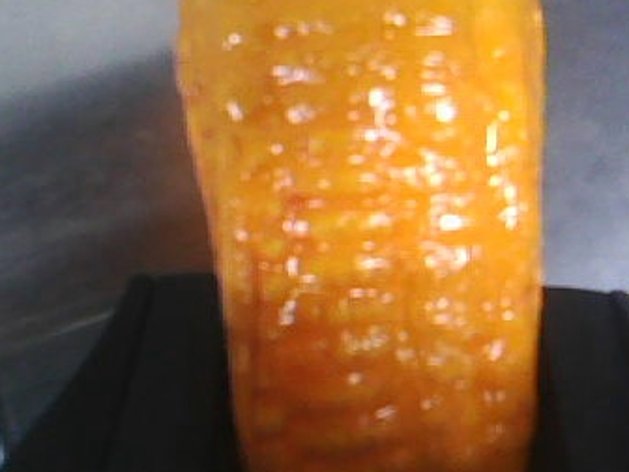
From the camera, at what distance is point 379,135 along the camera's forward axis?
89mm

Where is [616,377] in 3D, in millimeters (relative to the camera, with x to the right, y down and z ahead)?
(32, 15, 97)

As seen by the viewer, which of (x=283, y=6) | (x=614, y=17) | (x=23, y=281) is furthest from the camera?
(x=614, y=17)

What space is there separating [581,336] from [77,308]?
78 millimetres

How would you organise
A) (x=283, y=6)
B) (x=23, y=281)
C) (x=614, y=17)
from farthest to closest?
(x=614, y=17)
(x=23, y=281)
(x=283, y=6)

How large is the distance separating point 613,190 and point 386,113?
87 millimetres

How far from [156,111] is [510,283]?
0.076m

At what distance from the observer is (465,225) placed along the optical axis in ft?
0.303

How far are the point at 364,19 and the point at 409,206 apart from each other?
19 mm

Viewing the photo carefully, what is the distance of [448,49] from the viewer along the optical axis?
0.090m

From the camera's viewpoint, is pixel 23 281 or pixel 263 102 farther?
pixel 23 281

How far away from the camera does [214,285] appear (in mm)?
110

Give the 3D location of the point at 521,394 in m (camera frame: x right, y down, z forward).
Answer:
(0.022, 0.016, 0.097)

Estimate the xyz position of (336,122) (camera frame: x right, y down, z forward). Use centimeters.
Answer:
(0.2, -1.1, 8.9)

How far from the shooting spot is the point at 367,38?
89 mm

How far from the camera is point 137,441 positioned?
8.8cm

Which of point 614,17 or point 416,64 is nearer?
point 416,64

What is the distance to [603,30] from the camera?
165 mm

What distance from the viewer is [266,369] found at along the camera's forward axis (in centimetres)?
9.3

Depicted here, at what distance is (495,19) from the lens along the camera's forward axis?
9.3 centimetres
